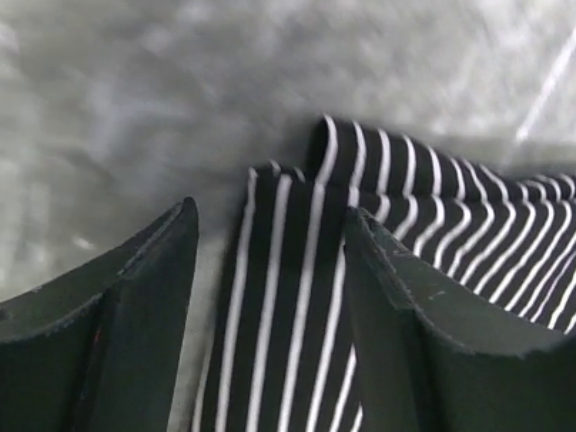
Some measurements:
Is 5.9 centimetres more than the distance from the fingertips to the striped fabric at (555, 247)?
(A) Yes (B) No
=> B
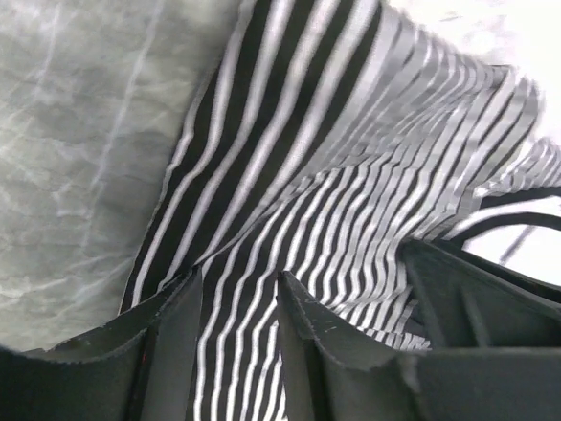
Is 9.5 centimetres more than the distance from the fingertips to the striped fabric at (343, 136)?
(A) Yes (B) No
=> A
